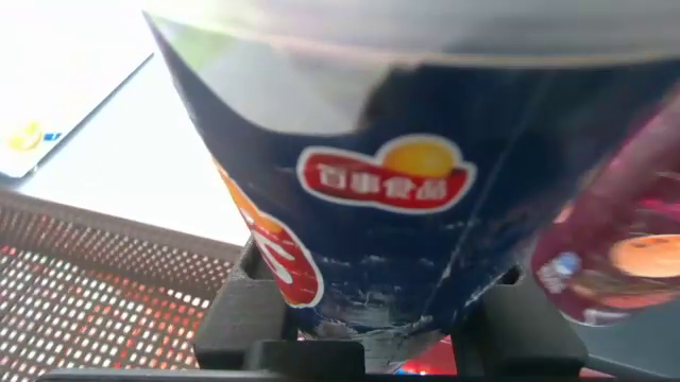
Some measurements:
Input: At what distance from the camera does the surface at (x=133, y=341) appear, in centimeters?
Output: approximately 34.2cm
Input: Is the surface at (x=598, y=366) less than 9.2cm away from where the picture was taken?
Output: no
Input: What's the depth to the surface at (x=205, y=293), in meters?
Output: approximately 0.361m
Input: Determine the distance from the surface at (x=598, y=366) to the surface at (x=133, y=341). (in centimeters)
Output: approximately 39.0cm
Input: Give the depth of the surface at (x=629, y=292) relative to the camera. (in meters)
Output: approximately 0.185m
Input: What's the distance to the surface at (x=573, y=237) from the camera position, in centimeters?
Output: approximately 19.3cm
